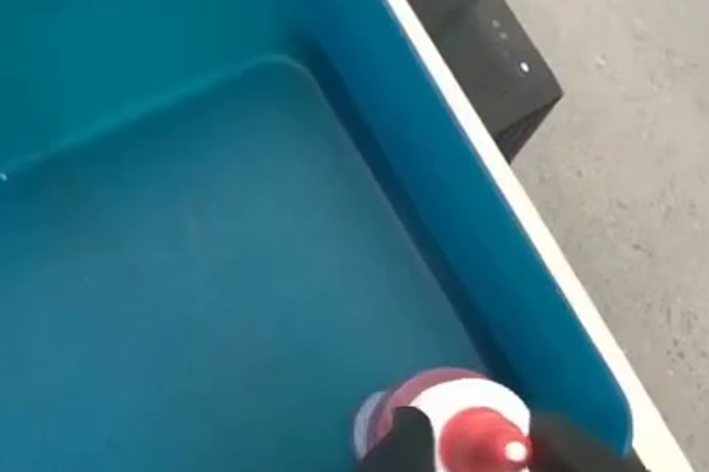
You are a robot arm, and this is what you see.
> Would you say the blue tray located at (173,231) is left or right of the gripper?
left
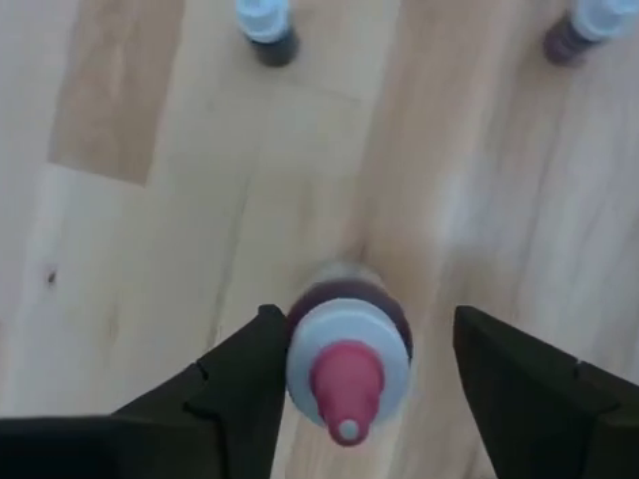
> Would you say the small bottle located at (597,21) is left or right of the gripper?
right
